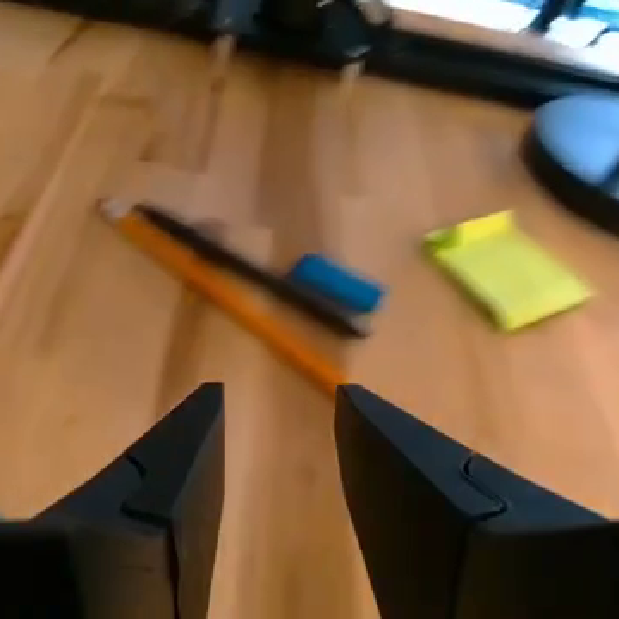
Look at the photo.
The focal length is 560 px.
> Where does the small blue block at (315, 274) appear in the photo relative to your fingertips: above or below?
Above
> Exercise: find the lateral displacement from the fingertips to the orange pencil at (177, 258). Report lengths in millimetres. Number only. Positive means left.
42
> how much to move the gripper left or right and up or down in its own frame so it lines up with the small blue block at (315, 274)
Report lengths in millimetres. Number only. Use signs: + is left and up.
(-31, -31)
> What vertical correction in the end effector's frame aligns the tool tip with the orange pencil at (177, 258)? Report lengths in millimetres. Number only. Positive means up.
-23
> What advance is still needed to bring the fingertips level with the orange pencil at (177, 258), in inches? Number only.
7.4
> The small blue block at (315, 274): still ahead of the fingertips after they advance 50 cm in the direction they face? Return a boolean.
False
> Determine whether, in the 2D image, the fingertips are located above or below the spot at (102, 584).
Above
